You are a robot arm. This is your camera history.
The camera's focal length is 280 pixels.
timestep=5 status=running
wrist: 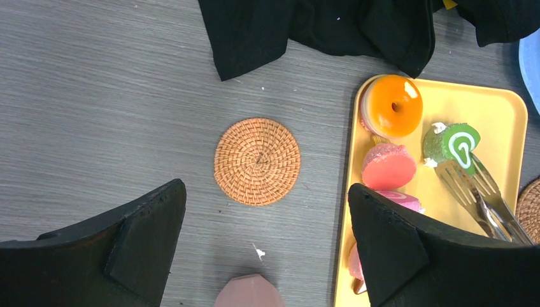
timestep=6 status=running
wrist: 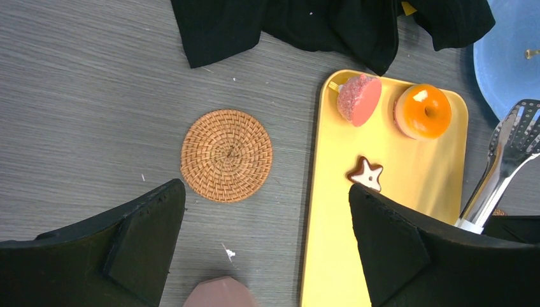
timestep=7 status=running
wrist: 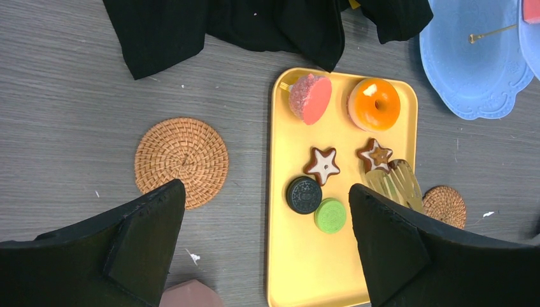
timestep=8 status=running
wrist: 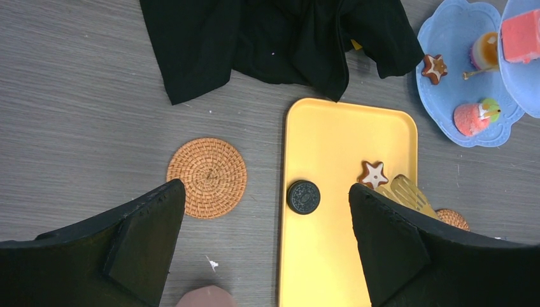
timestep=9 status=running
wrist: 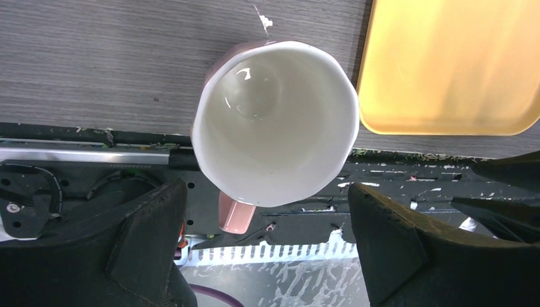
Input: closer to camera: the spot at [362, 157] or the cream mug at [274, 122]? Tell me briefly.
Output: The cream mug at [274, 122], I think.
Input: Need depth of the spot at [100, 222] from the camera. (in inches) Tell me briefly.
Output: It's roughly 3.4 inches from the lens.
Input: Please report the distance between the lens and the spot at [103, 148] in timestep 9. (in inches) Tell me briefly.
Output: The camera is 9.2 inches from the spot at [103, 148] in timestep 9.
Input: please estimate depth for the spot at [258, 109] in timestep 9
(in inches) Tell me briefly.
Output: The depth is 9.5 inches.
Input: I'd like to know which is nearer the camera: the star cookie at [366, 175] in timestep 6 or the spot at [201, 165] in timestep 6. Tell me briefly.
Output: That's the spot at [201, 165] in timestep 6.
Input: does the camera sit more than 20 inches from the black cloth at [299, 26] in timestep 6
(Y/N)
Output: N
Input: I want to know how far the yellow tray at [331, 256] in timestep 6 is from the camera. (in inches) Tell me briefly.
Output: Its depth is about 13.0 inches.
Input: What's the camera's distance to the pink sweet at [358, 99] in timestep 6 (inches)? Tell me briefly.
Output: Approximately 11.1 inches.
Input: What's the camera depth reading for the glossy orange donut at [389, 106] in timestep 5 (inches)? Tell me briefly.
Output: Around 11.5 inches.
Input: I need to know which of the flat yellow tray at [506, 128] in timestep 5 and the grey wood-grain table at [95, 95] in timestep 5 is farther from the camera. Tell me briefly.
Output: My answer is the flat yellow tray.
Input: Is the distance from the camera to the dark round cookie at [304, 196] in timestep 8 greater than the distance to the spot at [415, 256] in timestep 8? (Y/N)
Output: Y
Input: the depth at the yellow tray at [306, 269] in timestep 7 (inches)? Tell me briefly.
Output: Roughly 13.9 inches from the viewpoint.
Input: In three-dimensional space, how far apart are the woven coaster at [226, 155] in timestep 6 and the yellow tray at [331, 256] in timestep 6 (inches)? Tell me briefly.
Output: Estimated: 6.9 inches.
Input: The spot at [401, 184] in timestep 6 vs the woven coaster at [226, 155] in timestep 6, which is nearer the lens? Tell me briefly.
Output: Should be the woven coaster at [226, 155] in timestep 6.
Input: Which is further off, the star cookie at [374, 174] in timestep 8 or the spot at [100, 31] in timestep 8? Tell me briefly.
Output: The star cookie at [374, 174] in timestep 8, it's more distant.
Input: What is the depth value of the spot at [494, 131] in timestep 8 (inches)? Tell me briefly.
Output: Estimated at 19.0 inches.
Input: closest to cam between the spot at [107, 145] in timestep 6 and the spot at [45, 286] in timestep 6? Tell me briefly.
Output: The spot at [45, 286] in timestep 6, by the look of it.
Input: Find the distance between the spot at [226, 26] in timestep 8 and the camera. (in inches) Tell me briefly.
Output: It's roughly 12.5 inches from the lens.
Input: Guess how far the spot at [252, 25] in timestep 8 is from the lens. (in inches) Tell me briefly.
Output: I'd estimate 13.5 inches.
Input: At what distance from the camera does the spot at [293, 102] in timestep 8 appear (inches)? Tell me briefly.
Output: Its depth is about 15.0 inches.
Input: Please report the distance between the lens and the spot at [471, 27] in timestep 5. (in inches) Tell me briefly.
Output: The camera is 13.1 inches from the spot at [471, 27] in timestep 5.
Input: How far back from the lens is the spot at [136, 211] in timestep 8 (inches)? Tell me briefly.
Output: I'd estimate 3.8 inches.
